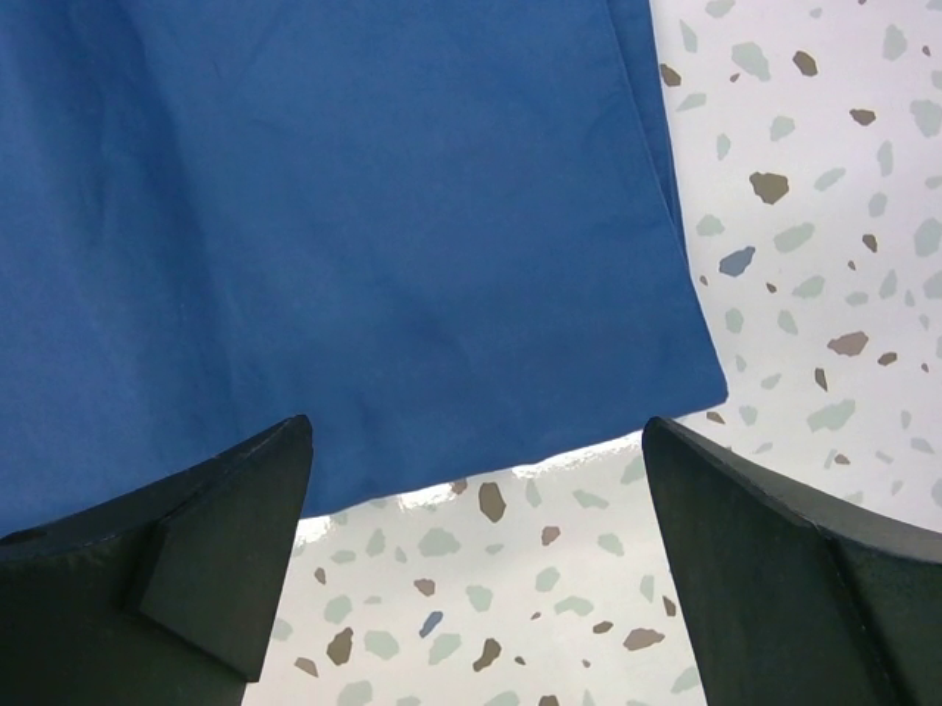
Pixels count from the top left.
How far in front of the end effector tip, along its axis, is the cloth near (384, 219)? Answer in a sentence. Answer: The forward offset of the cloth near (384, 219) from the gripper's fingertips along the gripper's axis is 13 cm.
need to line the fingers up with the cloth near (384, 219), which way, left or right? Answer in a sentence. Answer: Horizontally, the cloth near (384, 219) is offset from the gripper to the left.
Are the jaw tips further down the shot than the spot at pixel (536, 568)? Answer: No.
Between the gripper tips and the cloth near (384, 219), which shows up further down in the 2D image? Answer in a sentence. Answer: The gripper tips are further down in the 2D image.
